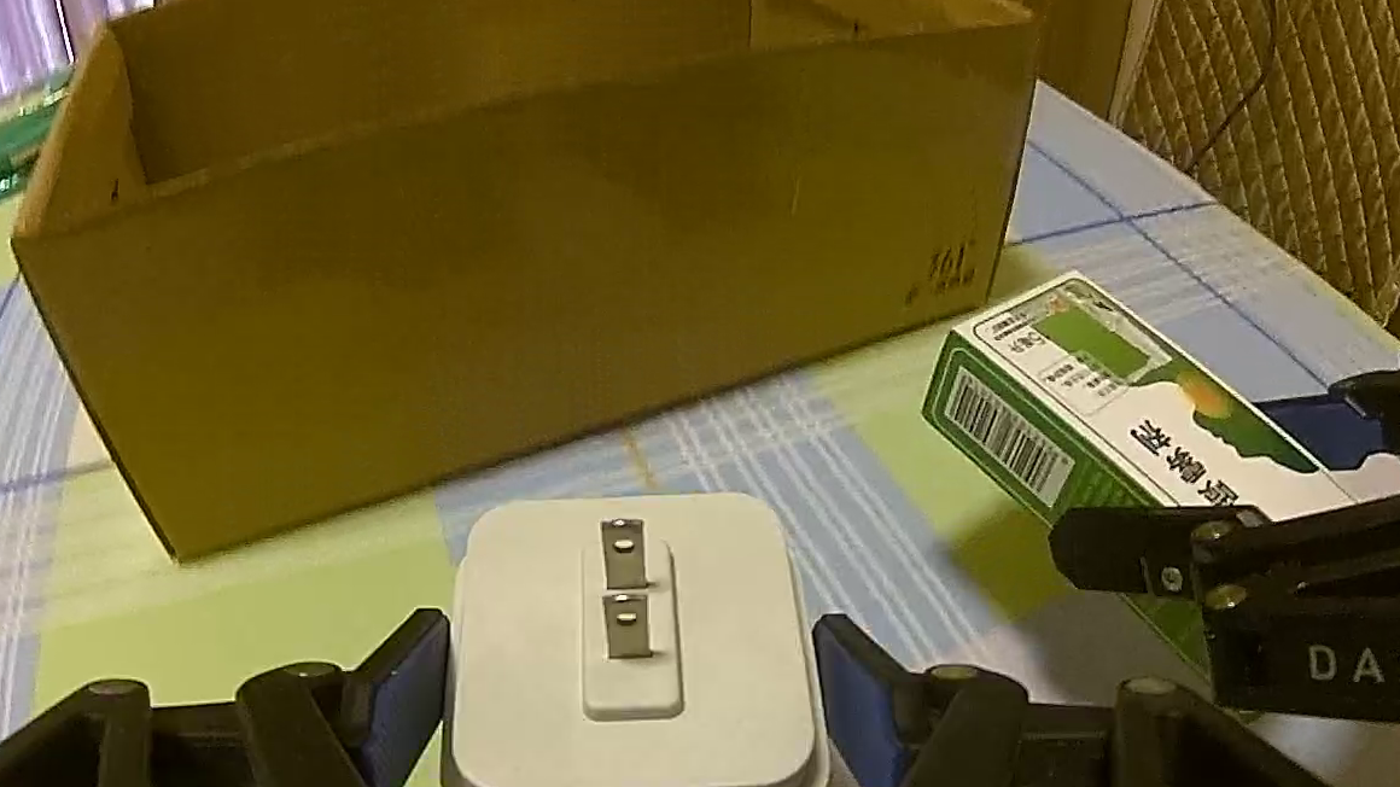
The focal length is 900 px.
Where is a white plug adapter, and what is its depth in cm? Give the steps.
Position in the image: (637, 698)
Endpoints: (450, 690), (814, 675)
Size in pixels = sqrt((814 - 450)^2 + (690 - 675)^2) = 364 px
Real size ≈ 5.4 cm
Depth = focal length * real size / size in pixels = 900 * 5.4 / 364 = 13.4 cm
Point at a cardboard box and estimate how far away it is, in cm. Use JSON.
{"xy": [355, 229], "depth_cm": 22.4}
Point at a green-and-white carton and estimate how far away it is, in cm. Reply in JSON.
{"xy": [1053, 388], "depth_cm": 18.5}
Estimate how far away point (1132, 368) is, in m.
0.191
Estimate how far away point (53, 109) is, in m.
0.471
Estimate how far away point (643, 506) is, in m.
0.152
